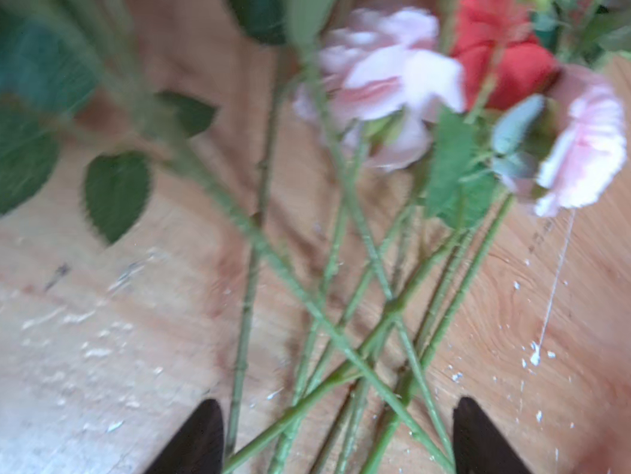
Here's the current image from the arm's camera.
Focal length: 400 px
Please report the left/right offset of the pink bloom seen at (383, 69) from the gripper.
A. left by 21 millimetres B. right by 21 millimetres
B
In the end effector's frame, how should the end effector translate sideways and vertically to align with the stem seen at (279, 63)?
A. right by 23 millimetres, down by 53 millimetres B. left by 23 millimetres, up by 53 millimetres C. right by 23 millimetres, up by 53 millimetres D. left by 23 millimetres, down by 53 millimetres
B
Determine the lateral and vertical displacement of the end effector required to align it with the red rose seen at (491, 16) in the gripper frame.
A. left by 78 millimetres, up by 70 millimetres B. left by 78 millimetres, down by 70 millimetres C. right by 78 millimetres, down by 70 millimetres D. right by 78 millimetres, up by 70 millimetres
D
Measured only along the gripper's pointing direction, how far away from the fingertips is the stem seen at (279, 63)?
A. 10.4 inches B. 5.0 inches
B
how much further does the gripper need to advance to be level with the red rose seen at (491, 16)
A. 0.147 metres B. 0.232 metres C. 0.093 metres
A
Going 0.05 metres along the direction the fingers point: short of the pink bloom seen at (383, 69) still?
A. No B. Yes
B
